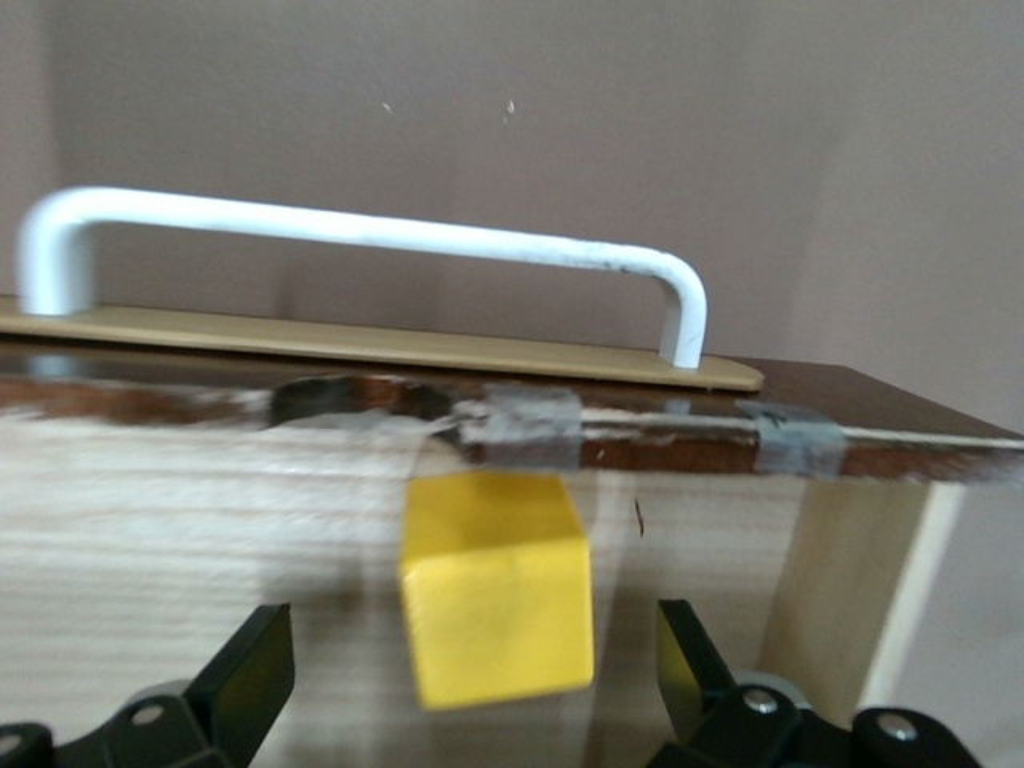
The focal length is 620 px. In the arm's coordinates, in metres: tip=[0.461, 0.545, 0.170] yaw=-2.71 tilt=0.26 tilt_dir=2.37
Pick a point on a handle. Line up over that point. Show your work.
Handle: pixel (370, 240)
Spot straight below the gripper: (475, 611)
Offset right in the image ≈ -0.020 m
Offset up in the image ≈ 0.094 m
Image right, in the arm's axes = (cos(yaw), sin(yaw)) = (cos(-2.71), sin(-2.71)) = (-0.908, -0.418)
Image up, in the arm's axes = (-sin(yaw), cos(yaw)) = (0.418, -0.908)
Move = offset right × image right + offset up × image up = -0.020 × (-0.908, -0.418) + 0.094 × (0.418, -0.908) = (0.057, -0.077) m
New position = tip + move = (0.461, 0.545) + (0.057, -0.077) = (0.518, 0.468) m
Distance to move = √(0.057² + (-0.077)²) = 0.096 m
Lined up already (within 0.02 m)? 0.096 ≥ 0.02, so no
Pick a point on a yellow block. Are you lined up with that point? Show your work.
Yellow block: pixel (496, 588)
Spot straight below the gripper: (475, 611)
Offset right in the image ≈ 0.006 m
Offset up in the image ≈ 0.010 m
Image right, in the arm's axes = (cos(yaw), sin(yaw)) = (cos(-2.71), sin(-2.71)) = (-0.908, -0.418)
Image up, in the arm's axes = (-sin(yaw), cos(yaw)) = (0.418, -0.908)
Move = offset right × image right + offset up × image up = 0.006 × (-0.908, -0.418) + 0.010 × (0.418, -0.908) = (-0.001, -0.012) m
New position = tip + move = (0.461, 0.545) + (-0.001, -0.012) = (0.460, 0.533) m
Distance to move = √((-0.001)² + (-0.012)²) = 0.012 m
Lined up (within 0.02 m)? 0.012 < 0.02, so yes
